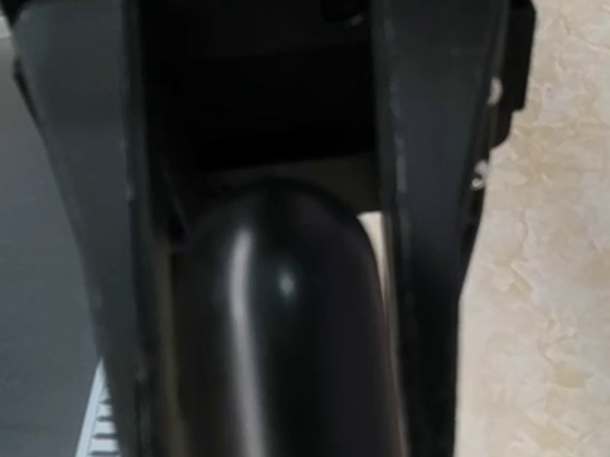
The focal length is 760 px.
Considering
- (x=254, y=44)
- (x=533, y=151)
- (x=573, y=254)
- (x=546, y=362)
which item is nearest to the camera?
(x=254, y=44)

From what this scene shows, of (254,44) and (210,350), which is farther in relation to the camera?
(254,44)

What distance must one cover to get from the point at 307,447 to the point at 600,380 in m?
0.352

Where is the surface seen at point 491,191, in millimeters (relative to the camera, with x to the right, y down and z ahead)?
(118, -23, 476)

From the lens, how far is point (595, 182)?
0.462 metres

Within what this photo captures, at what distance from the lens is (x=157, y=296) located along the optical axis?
0.102m

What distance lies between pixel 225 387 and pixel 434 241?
3.8cm

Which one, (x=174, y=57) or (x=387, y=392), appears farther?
(x=174, y=57)

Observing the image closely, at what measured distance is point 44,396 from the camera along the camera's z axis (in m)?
0.450

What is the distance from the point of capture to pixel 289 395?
0.074m

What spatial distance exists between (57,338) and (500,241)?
0.934ft

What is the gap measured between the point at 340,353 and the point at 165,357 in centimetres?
3.3

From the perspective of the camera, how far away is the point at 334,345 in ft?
0.247

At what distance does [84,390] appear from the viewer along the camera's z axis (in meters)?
0.447

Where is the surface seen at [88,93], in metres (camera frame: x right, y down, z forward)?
(-0.031, -0.020, 0.108)

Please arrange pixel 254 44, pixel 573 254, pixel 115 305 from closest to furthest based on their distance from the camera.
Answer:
1. pixel 115 305
2. pixel 254 44
3. pixel 573 254

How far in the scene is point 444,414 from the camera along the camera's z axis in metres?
0.094

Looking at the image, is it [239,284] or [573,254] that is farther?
[573,254]

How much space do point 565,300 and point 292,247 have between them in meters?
0.373

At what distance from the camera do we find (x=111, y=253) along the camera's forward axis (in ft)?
0.334

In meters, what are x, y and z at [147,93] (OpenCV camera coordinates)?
(-0.024, -0.020, 0.113)

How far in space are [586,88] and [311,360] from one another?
19.41 inches

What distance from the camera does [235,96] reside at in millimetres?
142
